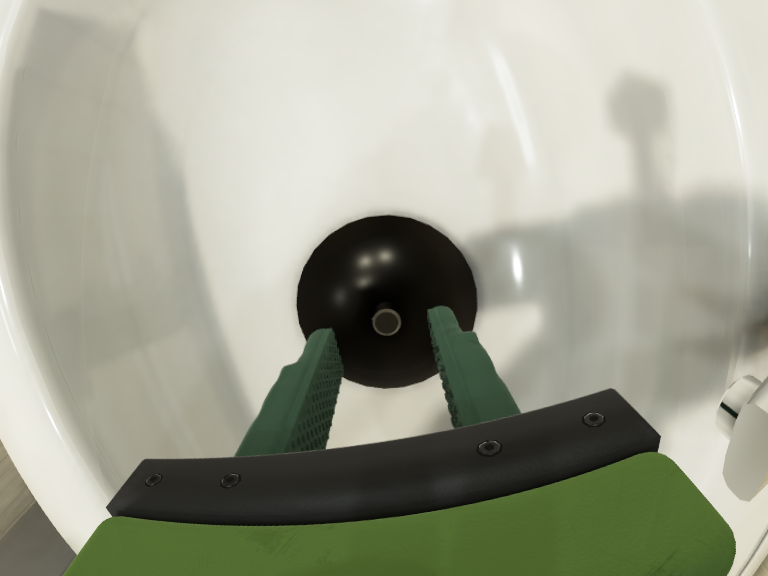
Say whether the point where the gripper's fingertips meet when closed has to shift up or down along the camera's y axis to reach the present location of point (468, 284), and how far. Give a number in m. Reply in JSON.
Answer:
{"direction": "up", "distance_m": 0.028}

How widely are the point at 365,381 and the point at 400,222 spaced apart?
4.20 inches

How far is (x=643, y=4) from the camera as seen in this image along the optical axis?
0.371 ft

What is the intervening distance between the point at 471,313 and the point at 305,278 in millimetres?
106

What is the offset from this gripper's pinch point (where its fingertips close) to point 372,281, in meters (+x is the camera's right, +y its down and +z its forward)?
(-0.007, -0.029, 0.043)

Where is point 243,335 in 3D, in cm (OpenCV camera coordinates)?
(-9.4, 3.2, 24.5)

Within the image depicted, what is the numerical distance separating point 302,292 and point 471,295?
106mm

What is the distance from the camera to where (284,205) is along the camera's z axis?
23.0cm

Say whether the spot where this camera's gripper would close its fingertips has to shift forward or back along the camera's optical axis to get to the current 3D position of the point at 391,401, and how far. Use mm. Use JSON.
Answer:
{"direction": "forward", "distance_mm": 80}

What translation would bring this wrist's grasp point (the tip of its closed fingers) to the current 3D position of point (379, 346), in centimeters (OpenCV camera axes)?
(-0.3, 1.1, 5.3)

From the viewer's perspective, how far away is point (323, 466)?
68 millimetres

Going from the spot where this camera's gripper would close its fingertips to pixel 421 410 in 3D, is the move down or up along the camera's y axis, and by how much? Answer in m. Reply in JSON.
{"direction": "down", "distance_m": 0.062}

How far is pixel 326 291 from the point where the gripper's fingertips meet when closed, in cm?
6.3

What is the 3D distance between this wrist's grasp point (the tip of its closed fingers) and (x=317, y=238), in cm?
8.7

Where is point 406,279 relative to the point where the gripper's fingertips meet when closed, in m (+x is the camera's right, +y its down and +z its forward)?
(0.013, -0.031, 0.042)

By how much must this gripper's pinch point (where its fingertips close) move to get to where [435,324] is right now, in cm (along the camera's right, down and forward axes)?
(2.1, -1.1, -2.6)

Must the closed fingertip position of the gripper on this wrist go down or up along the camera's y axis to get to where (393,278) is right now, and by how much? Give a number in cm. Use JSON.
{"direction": "up", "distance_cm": 3.1}

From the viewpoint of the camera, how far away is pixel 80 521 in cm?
15.9

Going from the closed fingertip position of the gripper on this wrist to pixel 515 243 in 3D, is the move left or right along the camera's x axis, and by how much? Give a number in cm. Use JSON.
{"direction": "right", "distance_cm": 8.2}

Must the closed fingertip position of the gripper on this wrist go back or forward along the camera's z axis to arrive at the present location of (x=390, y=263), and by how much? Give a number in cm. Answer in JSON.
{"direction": "forward", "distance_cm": 4.1}
